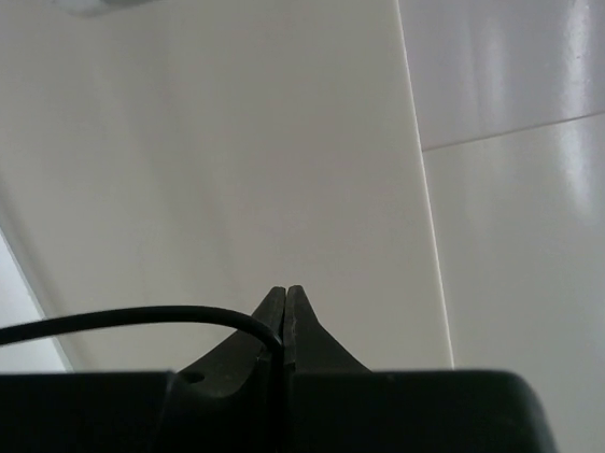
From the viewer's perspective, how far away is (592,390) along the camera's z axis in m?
0.584

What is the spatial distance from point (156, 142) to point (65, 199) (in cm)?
15.3

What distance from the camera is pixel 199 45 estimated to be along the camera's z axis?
469mm

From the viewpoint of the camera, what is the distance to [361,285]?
0.555m

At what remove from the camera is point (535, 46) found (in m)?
0.455

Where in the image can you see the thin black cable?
(96, 320)

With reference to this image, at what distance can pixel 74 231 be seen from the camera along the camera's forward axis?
1.848 ft

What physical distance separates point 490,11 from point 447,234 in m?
0.251

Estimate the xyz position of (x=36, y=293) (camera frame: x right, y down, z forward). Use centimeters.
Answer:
(-37.9, 9.5, 59.6)

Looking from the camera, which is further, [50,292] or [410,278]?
[50,292]

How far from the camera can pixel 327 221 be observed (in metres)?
0.528

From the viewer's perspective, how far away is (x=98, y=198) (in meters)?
0.542

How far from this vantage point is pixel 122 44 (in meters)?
0.475

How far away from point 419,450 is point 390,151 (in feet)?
1.601

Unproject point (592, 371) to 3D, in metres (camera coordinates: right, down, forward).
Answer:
(0.400, 0.201, 0.574)

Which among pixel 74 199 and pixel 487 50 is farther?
pixel 74 199

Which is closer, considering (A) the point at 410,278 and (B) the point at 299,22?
(B) the point at 299,22

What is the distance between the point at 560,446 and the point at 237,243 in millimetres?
569
